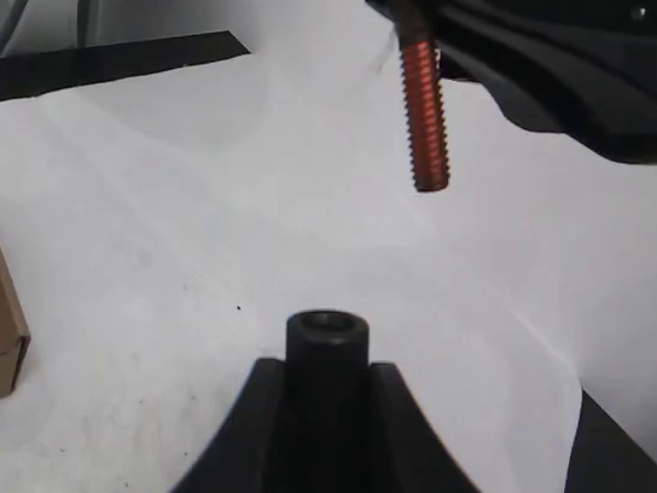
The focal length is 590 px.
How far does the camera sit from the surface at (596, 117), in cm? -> 12.6 cm
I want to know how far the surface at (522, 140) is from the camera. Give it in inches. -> 19.7 in
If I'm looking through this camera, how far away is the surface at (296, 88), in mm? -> 628 mm
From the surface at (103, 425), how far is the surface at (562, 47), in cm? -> 29.3 cm
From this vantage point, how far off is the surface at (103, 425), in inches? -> 12.6 in
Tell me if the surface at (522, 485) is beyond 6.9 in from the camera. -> yes
